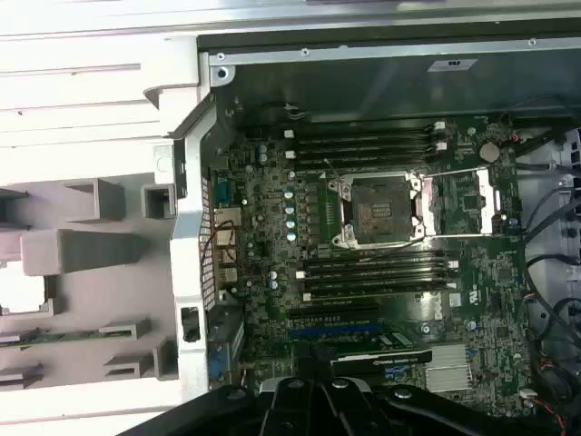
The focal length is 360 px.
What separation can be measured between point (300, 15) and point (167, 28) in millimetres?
143

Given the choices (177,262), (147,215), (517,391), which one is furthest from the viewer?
(517,391)

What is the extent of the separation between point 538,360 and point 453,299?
10.4cm

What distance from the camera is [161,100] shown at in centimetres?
21.4

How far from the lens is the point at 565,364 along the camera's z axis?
35.6 centimetres

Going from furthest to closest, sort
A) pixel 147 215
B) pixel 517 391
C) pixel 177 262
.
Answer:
pixel 517 391 > pixel 147 215 > pixel 177 262

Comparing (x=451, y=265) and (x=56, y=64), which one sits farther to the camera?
(x=56, y=64)

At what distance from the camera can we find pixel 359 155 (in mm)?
363

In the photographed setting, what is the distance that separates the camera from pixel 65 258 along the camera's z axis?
23.1 cm

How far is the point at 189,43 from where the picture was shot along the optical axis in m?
0.21

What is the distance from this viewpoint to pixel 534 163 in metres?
0.39

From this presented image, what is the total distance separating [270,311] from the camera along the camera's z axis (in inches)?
14.07

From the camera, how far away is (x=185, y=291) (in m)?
0.20

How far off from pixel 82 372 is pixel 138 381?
56 mm

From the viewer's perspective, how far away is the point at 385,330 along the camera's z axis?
1.125ft

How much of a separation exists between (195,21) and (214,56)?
213 mm

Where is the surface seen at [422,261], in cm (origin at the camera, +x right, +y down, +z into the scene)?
(13.4, 3.8, 35.9)

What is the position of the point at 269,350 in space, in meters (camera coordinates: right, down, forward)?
(-0.020, 0.125, 0.354)

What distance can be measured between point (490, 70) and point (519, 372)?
11.54 inches

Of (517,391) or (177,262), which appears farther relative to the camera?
(517,391)

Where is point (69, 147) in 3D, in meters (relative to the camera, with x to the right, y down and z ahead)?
(-0.230, -0.079, 0.373)

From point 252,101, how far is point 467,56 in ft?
0.52

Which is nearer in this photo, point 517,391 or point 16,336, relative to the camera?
point 16,336
